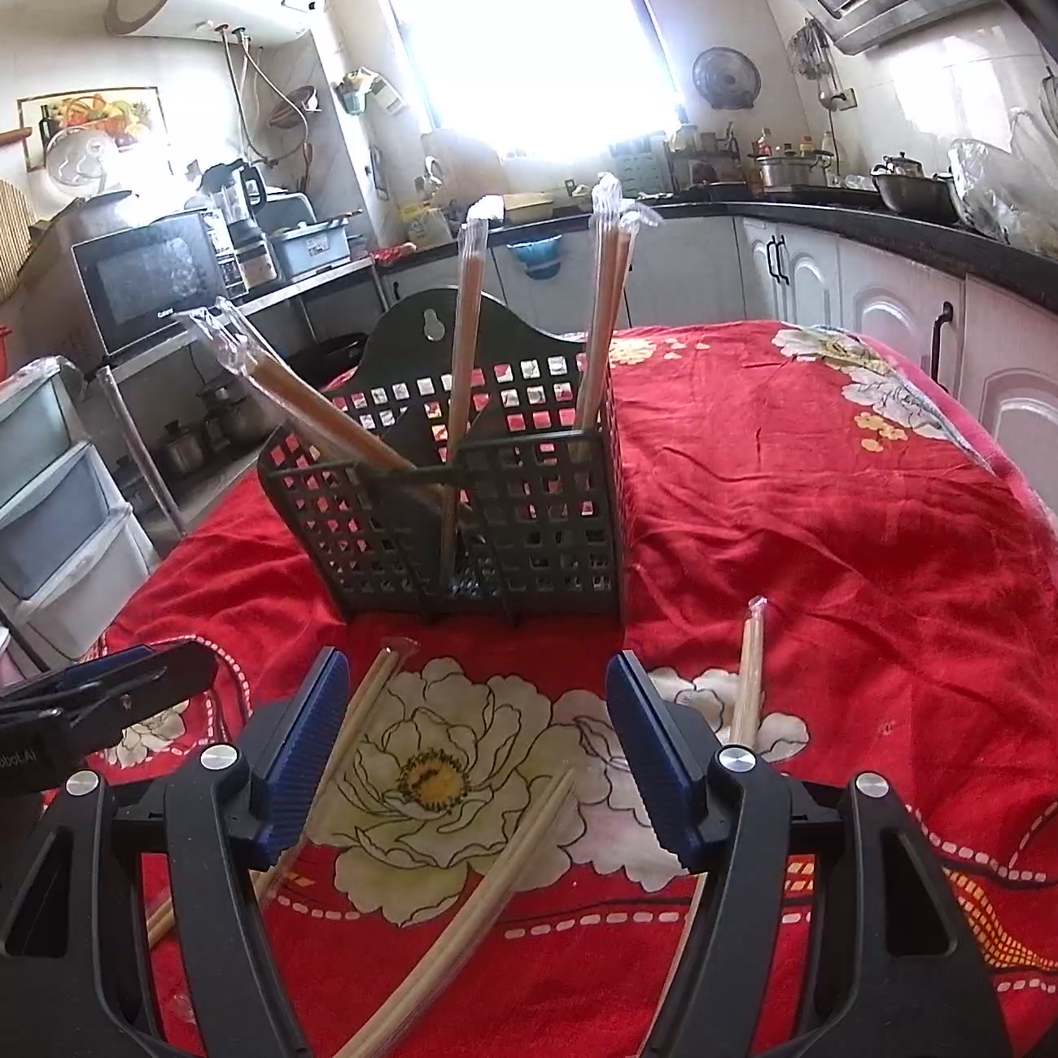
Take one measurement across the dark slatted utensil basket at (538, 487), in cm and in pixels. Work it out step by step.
Physical span ≈ 17.6 cm
Opposite edges: (439, 290), (439, 614)
Apparent span = 614 − 290 = 324 px
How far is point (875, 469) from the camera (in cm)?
25.0
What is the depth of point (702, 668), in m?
0.203
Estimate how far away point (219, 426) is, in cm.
117.5
